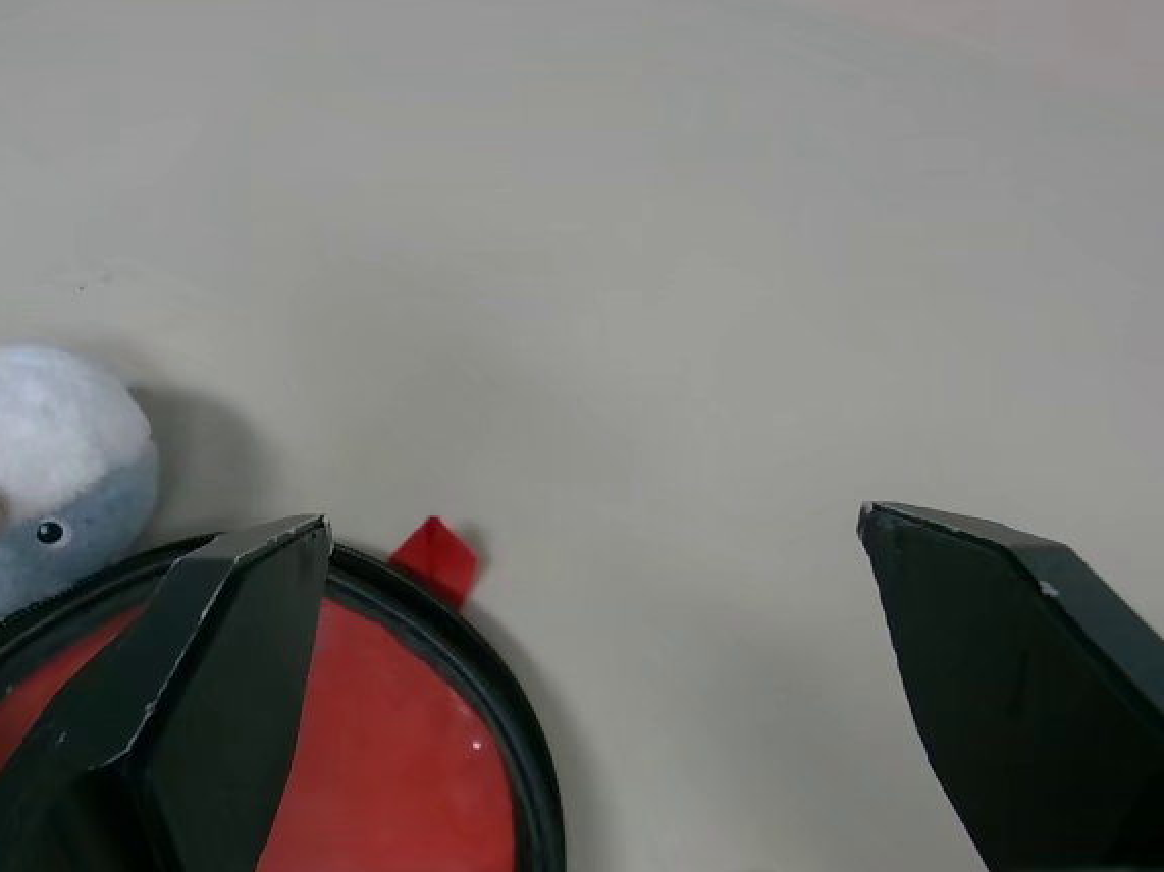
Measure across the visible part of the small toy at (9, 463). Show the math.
True size ≈ 7.7 cm
Edges: (9, 347), (9, 614)
Size in pixels = 614 − 347 = 267 px
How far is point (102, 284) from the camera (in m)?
0.32
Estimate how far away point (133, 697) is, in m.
0.06
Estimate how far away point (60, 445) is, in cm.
21.7
